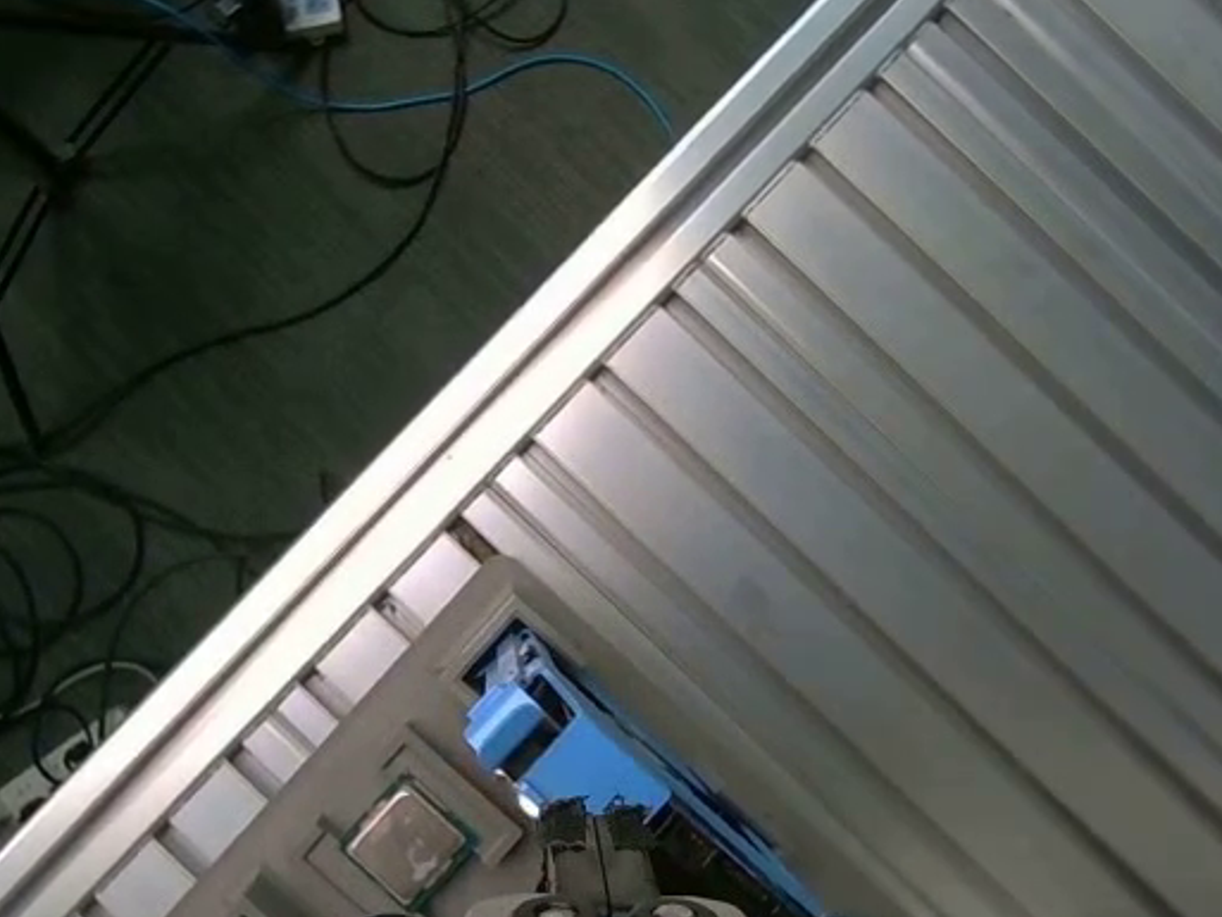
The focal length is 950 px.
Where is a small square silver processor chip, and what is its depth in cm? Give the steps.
Location: (406, 841)
Edges: (369, 811), (442, 876)
Size in the image = sqrt((442 - 369)**2 + (876 - 811)**2) = 98 px
Physical size ~ 3.5 cm
Depth = focal length * physical size / size in the image = 950 * 3.5 / 98 = 33.9 cm
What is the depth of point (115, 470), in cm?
117.7
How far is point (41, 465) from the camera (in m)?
1.18
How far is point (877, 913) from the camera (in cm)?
35.2
